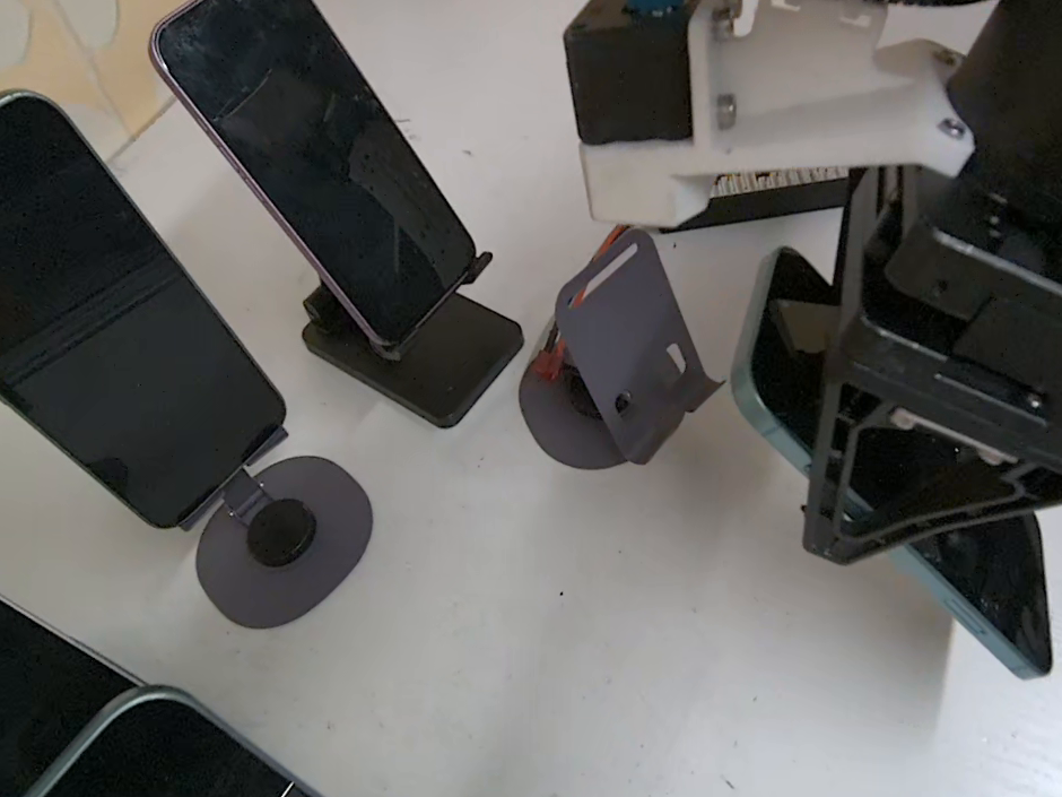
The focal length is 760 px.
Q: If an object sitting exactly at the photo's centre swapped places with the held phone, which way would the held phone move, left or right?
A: left
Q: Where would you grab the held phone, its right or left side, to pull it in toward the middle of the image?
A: left
